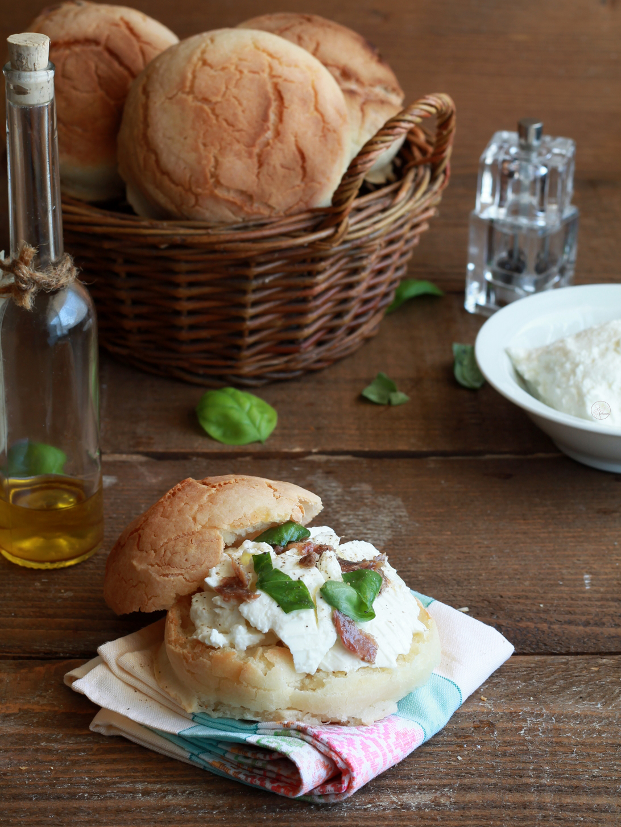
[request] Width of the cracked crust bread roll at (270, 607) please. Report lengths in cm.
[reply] My estimate is 10.2 cm.
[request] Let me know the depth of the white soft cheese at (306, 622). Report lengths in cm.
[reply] I'd say 54.1 cm.
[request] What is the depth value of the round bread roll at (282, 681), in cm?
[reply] The depth is 53.8 cm.
